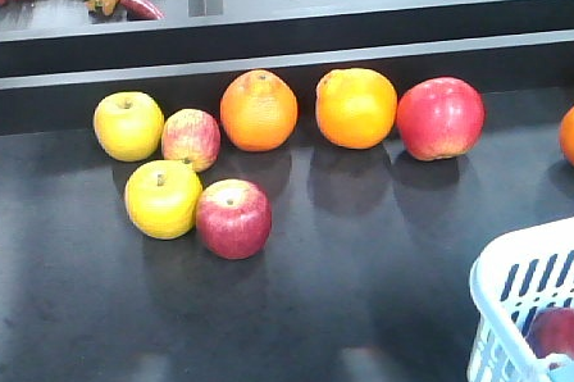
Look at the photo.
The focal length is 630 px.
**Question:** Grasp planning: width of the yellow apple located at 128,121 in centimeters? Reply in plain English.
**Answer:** That'd be about 7.7 centimeters.

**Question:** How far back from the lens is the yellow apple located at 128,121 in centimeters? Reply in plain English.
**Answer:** The yellow apple located at 128,121 sits about 70.7 centimeters away.

